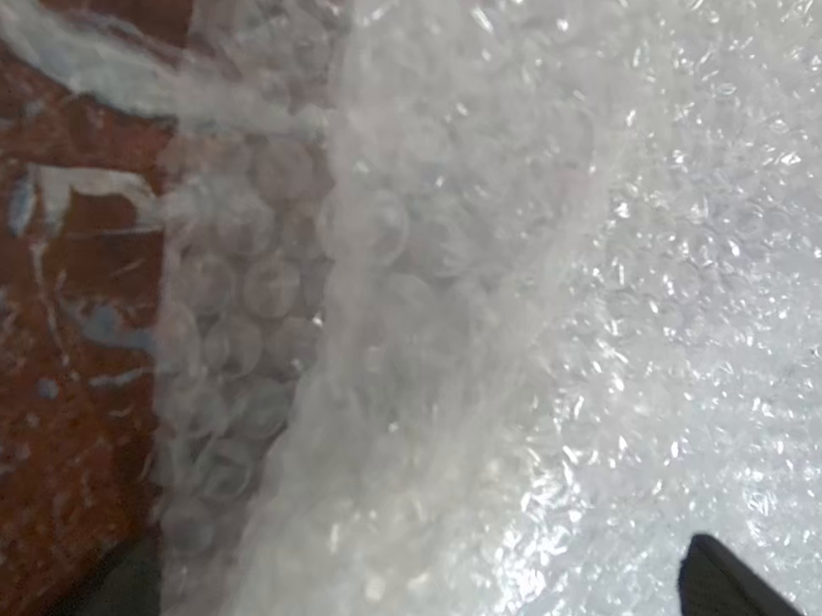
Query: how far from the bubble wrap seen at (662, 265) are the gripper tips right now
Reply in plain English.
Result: It's 9.6 centimeters.
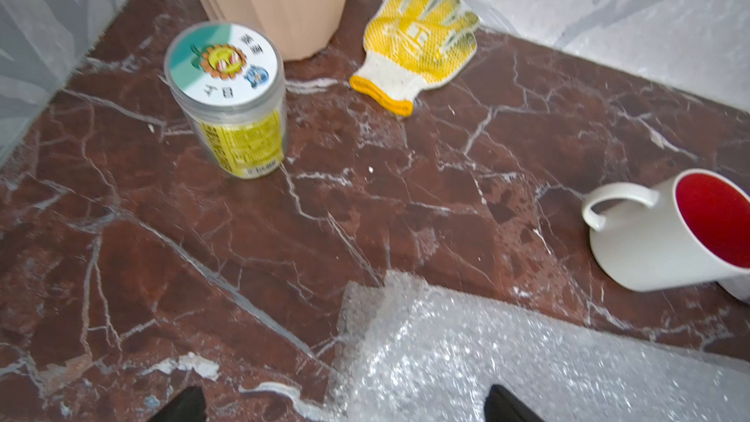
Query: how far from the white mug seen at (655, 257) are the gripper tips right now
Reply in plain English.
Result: It's 30.9 centimeters.
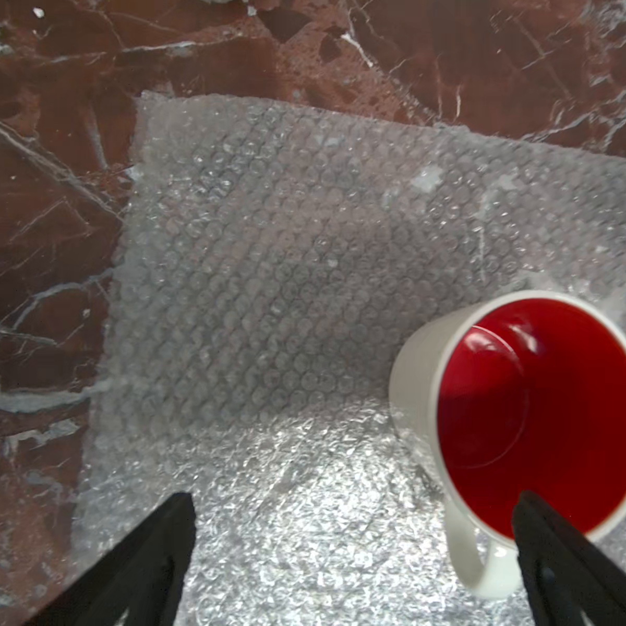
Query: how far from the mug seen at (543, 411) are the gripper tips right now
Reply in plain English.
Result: It's 13.4 centimeters.
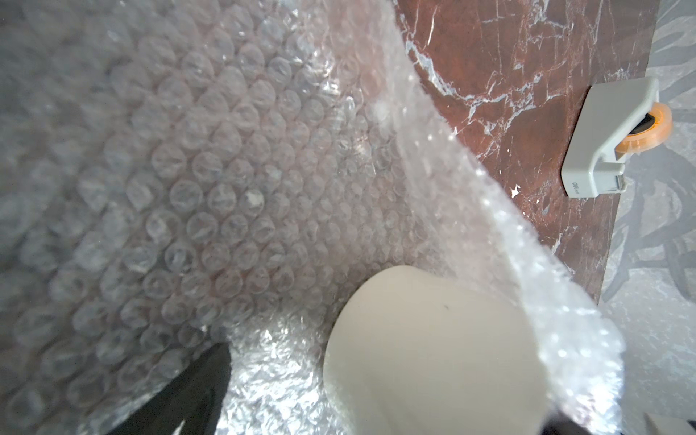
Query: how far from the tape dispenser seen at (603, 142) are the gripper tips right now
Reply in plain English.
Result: It's 32.3 centimeters.
